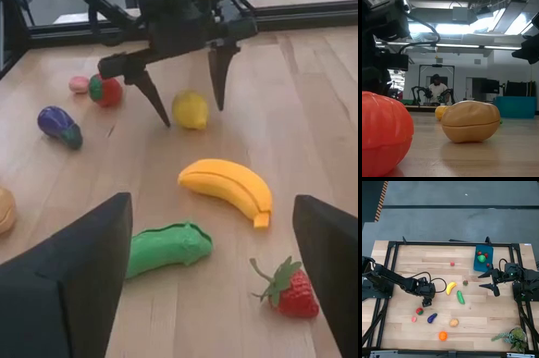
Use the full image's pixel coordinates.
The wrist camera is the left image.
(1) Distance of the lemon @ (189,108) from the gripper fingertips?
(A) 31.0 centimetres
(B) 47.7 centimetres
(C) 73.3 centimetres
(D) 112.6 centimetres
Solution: (A) 31.0 centimetres
